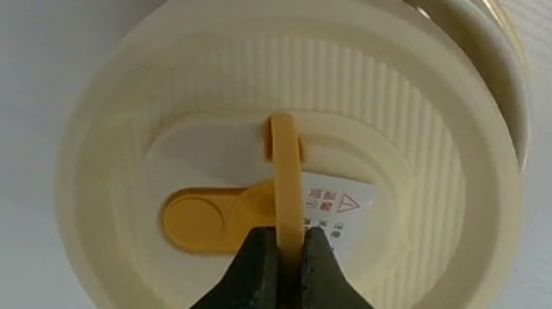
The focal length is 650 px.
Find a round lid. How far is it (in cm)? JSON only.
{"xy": [400, 126], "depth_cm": 15.2}
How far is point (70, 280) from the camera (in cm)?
27.4
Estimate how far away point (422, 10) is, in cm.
16.0
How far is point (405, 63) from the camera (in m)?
0.144
